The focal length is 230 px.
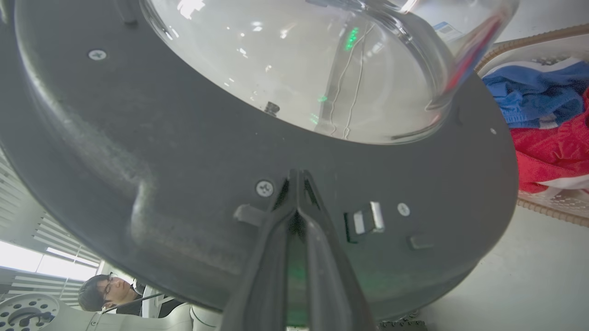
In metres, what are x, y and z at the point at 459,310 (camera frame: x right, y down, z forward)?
(0.377, 0.333, 0.490)

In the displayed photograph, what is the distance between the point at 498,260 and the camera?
44.0 cm

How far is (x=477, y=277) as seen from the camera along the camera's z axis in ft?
1.542

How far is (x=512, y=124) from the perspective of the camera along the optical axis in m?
0.366

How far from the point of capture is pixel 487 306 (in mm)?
441

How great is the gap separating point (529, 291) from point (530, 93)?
35.0 centimetres

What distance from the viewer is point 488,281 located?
1.476 ft

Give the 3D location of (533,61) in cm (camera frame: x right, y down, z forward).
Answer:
(39.1, -16.3, 34.7)

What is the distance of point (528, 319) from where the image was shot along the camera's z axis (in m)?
0.374

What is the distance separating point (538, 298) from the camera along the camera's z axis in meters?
0.368

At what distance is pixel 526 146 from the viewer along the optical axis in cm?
35.1

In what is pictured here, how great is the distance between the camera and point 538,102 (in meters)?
0.330

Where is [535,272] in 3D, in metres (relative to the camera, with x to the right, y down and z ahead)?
(0.435, 0.198, 0.380)

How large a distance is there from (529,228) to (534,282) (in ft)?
0.311

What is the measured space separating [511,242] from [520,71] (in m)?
0.321

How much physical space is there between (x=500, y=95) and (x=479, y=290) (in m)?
0.402
